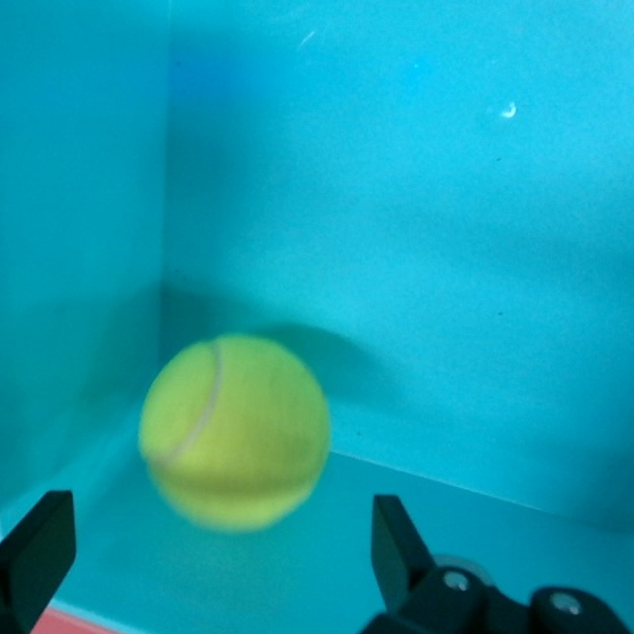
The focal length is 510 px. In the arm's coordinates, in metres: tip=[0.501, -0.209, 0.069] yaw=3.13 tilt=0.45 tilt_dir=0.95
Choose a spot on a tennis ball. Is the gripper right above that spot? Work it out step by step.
Tennis ball: pixel (236, 410)
Going straight down, the gripper lands at: (230, 498)
Error right in the image ≈ -0.001 m
Error up in the image ≈ 0.026 m
Image right, in the arm's axes = (cos(yaw), sin(yaw)) = (cos(3.13), sin(3.13)) = (-1.000, 0.012)
Image up, in the arm's axes = (-sin(yaw), cos(yaw)) = (-0.012, -1.000)
Move = error right × image right + error up × image up = -0.001 × (-1.000, 0.012) + 0.026 × (-0.012, -1.000) = (0.001, -0.026) m
New position = tip + move = (0.501, -0.209) + (0.001, -0.026) = (0.502, -0.235) m
Length of the move = √(0.001² + (-0.026)²) = 0.026 m
Lined up (within 0.02 m)? 0.026 ≥ 0.02, so no
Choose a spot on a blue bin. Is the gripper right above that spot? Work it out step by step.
Blue bin: pixel (418, 192)
Going straight down, the gripper lands at: (230, 498)
Error right in the image ≈ 0.048 m
Error up in the image ≈ 0.088 m
Image right, in the arm's axes = (cos(yaw), sin(yaw)) = (cos(3.13), sin(3.13)) = (-1.000, 0.012)
Image up, in the arm's axes = (-sin(yaw), cos(yaw)) = (-0.012, -1.000)
Move = error right × image right + error up × image up = 0.048 × (-1.000, 0.012) + 0.088 × (-0.012, -1.000) = (-0.049, -0.087) m
New position = tip + move = (0.501, -0.209) + (-0.049, -0.087) = (0.452, -0.296) m
Length of the move = √((-0.049)² + (-0.087)²) = 0.100 m
Lined up (within 0.02 m)? 0.100 ≥ 0.02, so no
